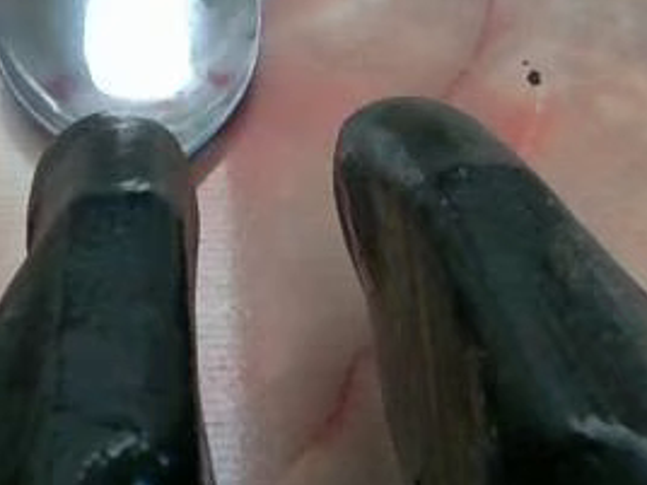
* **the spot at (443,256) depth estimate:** 7.2cm
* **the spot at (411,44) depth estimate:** 16.3cm
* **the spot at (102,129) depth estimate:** 9.9cm
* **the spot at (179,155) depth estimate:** 9.7cm
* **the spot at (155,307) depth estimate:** 6.7cm
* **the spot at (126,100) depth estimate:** 13.9cm
